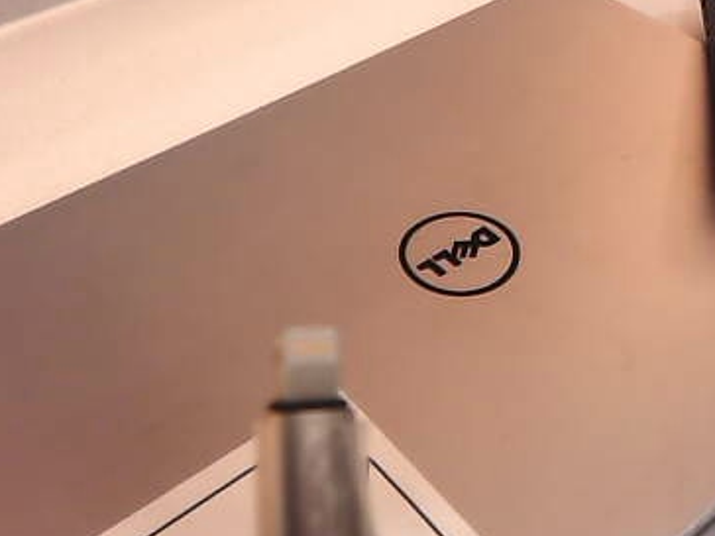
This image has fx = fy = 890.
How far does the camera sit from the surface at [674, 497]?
approximately 22.7 cm
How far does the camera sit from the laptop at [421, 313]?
approximately 27.8 cm
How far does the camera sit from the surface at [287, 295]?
approximately 28.7 cm
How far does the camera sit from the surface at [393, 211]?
approximately 31.2 cm
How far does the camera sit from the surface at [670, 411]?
approximately 24.6 cm
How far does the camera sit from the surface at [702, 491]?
approximately 22.8 cm
